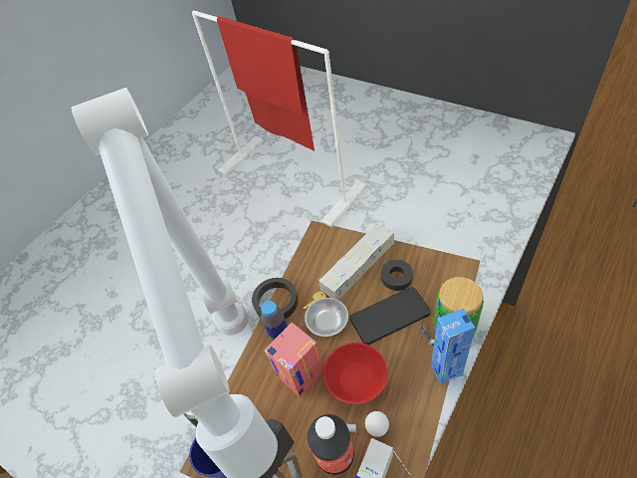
Question: How far into the scene is the spot at pixel (457,358), counting from the camera (inches)?
Answer: Looks like 33.5in.

Question: Between the bottle located at (273,319) and the box located at (296,358), how far is it (inches)?
Answer: About 5.0in, straight-line.

Question: What is the depth value of the box located at (296,358) (inches)?
Answer: It's 33.6in away.

Question: What's the distance to the bottle located at (273,319) from the camera position (inches)?
Answer: Estimated at 37.7in.

Question: Say the depth of the spot at pixel (328,381). (in inches)
Answer: Estimated at 36.5in.

Question: Estimate the real-world distance between the spot at pixel (328,381) and the spot at pixel (457,358). (in inches)
Answer: Estimated: 9.6in.

Question: Not the pixel distance, the real one: how far is the spot at pixel (315,116) from the spot at pixel (309,374) (inches)?
Answer: roughly 33.0in

Question: Does the spot at pixel (309,374) fall at a range of less than 80in from the camera?
Answer: yes

